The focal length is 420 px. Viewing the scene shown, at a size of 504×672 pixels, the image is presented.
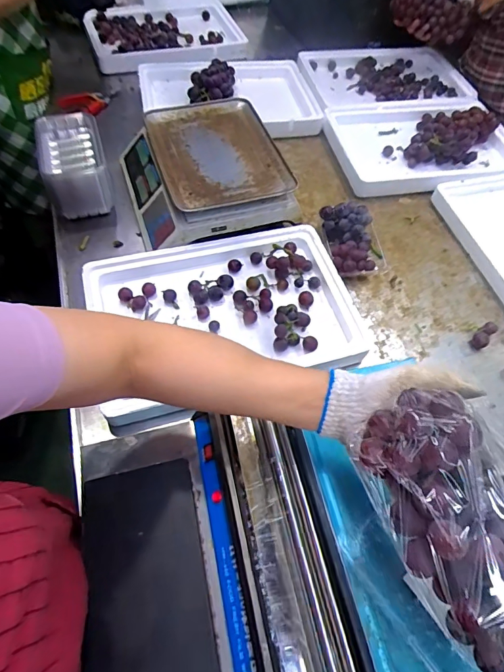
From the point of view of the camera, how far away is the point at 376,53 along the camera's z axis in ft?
4.539

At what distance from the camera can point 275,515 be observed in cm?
43.6

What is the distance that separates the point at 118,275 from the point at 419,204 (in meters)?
0.711

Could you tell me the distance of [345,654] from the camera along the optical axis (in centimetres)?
40.0

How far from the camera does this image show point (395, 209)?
0.976 m

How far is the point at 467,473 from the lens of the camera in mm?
296

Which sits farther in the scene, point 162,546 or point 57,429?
point 57,429

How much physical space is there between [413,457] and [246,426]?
0.218 m

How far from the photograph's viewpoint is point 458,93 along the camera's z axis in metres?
1.239

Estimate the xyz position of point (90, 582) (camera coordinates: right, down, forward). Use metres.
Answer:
(-0.172, 0.262, 0.447)

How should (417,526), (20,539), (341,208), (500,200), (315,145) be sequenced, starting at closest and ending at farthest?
(20,539), (417,526), (341,208), (500,200), (315,145)

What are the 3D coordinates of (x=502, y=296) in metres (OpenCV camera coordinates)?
(0.519, -0.083, 0.867)

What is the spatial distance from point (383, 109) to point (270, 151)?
0.488 metres

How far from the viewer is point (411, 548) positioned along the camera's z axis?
1.017ft

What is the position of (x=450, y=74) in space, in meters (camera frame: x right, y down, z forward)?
(0.628, -0.825, 1.312)

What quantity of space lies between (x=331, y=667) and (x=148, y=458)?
291 millimetres

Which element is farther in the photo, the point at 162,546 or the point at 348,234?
the point at 348,234

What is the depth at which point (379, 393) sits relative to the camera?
36.9 cm

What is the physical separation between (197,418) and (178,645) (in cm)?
23.8

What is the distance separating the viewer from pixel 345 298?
2.540ft

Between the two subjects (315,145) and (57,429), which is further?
(57,429)

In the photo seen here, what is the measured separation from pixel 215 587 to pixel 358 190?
880mm

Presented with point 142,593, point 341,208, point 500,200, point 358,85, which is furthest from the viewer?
point 358,85
